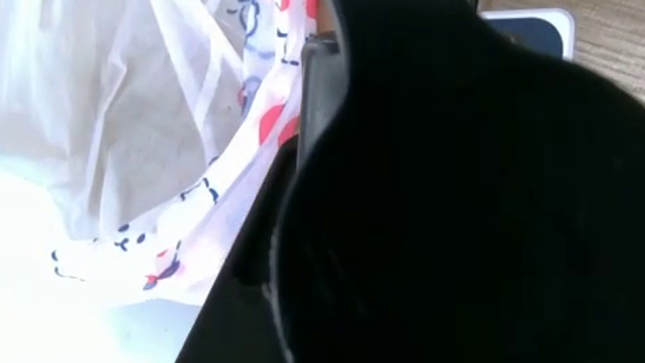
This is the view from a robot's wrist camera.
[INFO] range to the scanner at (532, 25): 6 inches
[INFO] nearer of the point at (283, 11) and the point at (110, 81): the point at (283, 11)
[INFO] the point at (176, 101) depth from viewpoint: 12 inches
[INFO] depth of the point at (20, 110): 13 inches
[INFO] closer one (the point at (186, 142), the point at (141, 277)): the point at (141, 277)
